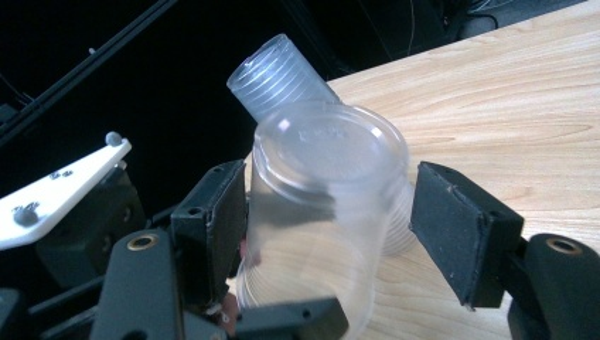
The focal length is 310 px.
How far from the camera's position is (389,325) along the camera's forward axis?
0.218 meters

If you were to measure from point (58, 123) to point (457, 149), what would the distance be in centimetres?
110.9

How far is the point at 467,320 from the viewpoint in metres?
0.190

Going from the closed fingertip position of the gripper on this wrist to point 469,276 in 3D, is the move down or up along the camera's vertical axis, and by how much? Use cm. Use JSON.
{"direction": "down", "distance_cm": 1.8}

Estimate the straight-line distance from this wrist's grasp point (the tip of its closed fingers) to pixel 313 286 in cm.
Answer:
4.5

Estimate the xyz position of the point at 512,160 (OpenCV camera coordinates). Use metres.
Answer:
(0.172, -0.008, 0.245)

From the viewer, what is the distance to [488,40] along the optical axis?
14.81 inches

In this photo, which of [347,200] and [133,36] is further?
[133,36]

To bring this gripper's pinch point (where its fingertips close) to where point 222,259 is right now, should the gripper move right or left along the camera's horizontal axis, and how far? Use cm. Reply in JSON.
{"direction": "left", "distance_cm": 2.8}

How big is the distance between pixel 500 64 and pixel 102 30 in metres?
1.154

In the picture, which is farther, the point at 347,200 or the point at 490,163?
the point at 490,163

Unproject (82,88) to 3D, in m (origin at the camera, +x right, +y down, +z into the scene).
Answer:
(-0.687, -0.260, 0.969)

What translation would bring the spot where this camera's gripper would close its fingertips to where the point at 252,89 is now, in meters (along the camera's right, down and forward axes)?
(-0.037, -0.057, 0.074)

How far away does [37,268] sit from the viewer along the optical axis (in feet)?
0.407

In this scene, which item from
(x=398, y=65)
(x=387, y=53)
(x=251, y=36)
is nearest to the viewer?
(x=398, y=65)

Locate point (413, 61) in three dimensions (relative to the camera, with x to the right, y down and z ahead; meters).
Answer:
(0.173, -0.163, 0.459)

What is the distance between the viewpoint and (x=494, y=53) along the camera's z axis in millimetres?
353

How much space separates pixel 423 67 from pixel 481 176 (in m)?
0.232

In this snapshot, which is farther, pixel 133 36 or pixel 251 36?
pixel 251 36

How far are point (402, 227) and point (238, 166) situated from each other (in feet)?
0.598

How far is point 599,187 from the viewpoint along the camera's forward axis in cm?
19.4

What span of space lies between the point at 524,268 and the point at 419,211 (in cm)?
3.6

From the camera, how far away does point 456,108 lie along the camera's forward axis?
1.081ft

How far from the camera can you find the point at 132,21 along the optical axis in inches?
40.51

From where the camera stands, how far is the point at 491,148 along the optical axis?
26.6 cm

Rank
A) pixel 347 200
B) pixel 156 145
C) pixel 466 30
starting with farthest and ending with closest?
1. pixel 466 30
2. pixel 156 145
3. pixel 347 200

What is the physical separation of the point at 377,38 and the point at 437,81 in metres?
1.162
